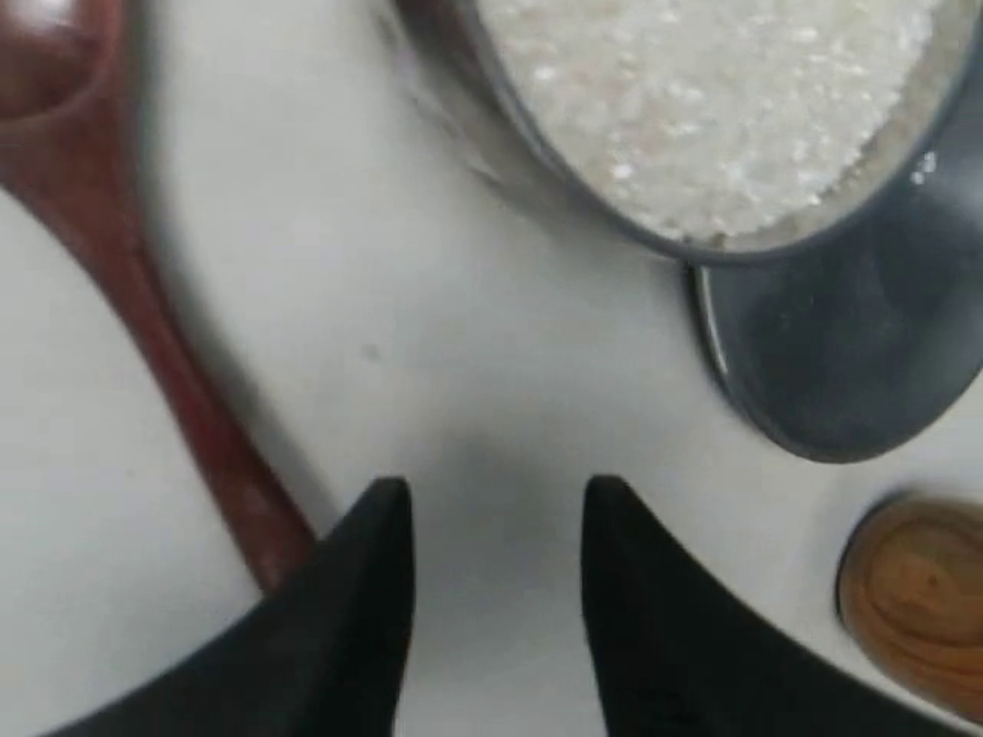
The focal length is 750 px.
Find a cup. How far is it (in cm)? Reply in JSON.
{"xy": [917, 601], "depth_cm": 26.4}
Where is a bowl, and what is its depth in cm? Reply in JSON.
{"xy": [507, 129], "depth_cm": 9.7}
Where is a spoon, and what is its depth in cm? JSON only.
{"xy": [146, 294], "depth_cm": 12.7}
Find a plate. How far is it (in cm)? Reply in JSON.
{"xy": [860, 353], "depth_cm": 26.6}
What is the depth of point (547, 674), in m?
0.21
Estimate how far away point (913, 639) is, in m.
0.26
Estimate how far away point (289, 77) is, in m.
0.14
